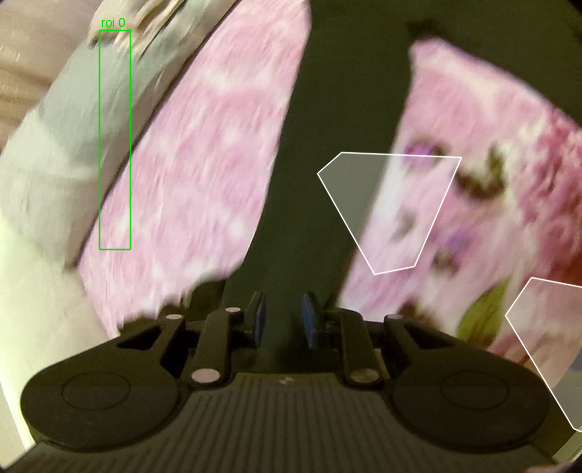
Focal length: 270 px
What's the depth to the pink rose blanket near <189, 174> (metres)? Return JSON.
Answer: {"result_m": 0.368}
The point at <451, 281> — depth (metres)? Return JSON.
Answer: {"result_m": 0.216}
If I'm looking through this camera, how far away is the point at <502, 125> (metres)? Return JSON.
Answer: {"result_m": 0.194}
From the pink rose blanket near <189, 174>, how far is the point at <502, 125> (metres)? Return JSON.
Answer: {"result_m": 0.399}
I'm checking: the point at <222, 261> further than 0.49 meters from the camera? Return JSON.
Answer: {"result": false}
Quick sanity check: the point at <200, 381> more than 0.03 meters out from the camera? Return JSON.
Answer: {"result": true}
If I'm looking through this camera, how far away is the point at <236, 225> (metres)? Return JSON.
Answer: {"result_m": 0.324}
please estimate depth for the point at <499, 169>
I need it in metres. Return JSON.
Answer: {"result_m": 0.198}
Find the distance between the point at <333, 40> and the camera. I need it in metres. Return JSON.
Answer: {"result_m": 0.272}
